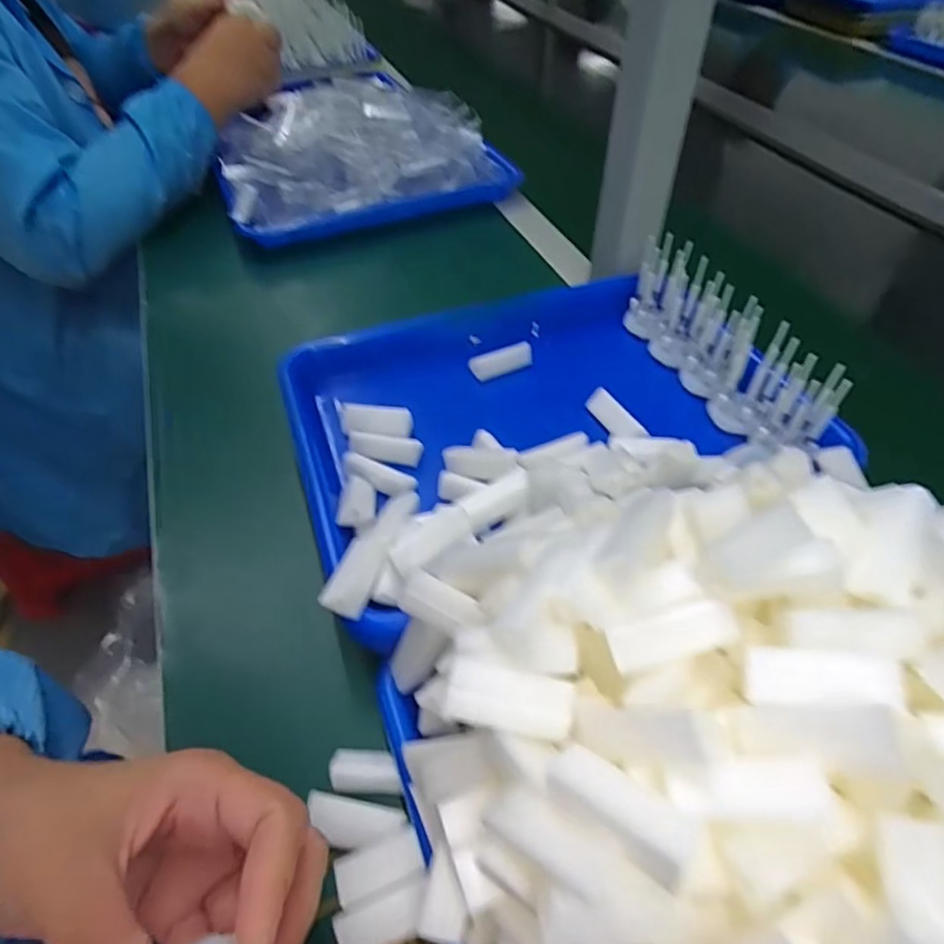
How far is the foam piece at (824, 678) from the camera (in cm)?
19.6
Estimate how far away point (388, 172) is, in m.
0.659
